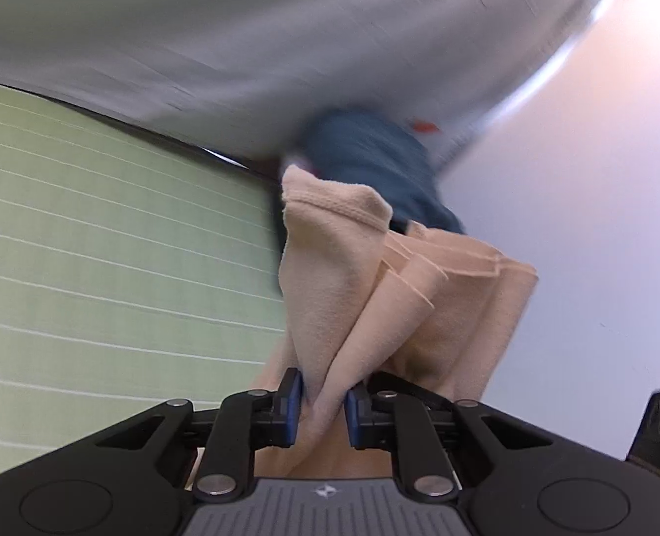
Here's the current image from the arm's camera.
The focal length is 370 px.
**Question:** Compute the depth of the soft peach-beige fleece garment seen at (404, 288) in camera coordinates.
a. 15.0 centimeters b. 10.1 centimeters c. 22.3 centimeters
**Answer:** b

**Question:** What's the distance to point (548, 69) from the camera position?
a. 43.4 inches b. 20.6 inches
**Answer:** b

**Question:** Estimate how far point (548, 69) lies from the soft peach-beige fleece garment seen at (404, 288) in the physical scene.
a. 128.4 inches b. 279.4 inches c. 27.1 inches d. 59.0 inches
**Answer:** c

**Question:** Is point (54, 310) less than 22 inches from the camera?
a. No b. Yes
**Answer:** b

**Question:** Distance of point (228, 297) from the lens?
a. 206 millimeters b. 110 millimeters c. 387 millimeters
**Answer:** c

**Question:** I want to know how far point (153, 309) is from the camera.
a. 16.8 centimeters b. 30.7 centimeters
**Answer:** b

